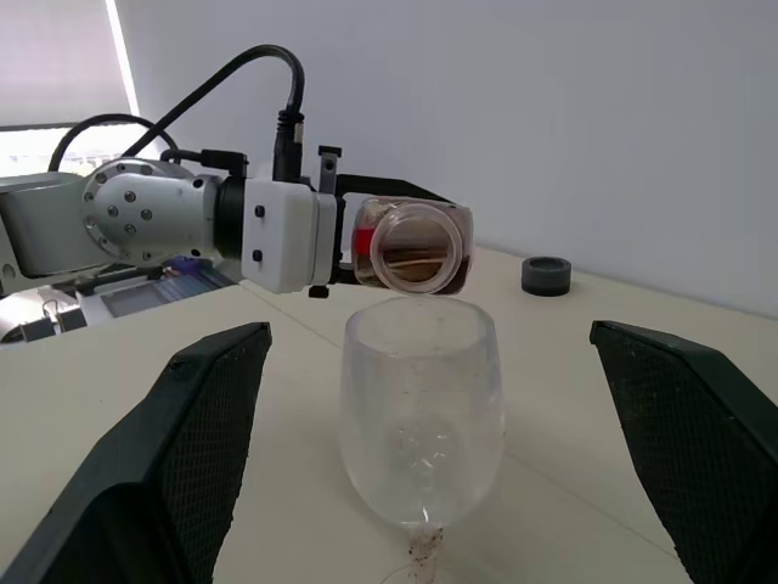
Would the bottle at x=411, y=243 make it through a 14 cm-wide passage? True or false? True
